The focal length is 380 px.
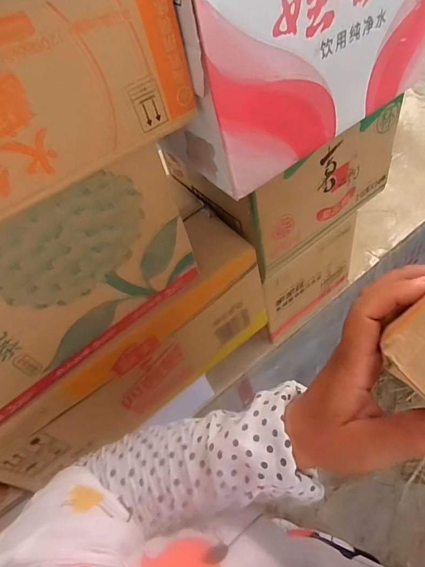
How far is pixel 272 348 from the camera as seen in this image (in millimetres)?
756

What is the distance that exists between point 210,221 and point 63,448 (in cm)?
35.6

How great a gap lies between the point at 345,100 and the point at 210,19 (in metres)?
0.21

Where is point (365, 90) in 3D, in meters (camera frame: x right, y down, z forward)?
(0.186, -0.234, 0.423)

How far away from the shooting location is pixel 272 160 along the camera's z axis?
1.316 ft

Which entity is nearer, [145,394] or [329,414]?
[329,414]

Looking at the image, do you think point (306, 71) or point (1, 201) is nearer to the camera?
point (1, 201)

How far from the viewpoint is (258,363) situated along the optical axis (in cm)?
75.5

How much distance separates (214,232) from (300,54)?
270mm

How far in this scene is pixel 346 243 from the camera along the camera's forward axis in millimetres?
700

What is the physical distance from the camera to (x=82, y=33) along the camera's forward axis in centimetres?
25.0

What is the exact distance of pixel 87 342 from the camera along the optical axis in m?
0.45

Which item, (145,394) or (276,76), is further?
(145,394)

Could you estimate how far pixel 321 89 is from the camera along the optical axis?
0.38 metres

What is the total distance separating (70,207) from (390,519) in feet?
4.50

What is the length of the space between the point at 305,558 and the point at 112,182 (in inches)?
14.05

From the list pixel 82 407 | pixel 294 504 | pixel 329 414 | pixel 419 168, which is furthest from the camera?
pixel 294 504

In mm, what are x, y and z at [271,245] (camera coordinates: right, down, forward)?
(91, -57, 551)

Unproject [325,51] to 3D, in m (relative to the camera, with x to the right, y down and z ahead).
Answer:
(0.114, -0.234, 0.354)

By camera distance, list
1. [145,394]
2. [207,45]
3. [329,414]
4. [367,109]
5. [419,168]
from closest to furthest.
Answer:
[329,414] < [207,45] < [367,109] < [145,394] < [419,168]

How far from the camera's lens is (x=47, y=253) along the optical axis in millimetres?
345

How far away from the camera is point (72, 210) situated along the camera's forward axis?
33.6cm

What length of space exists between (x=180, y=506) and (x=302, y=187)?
0.40 metres
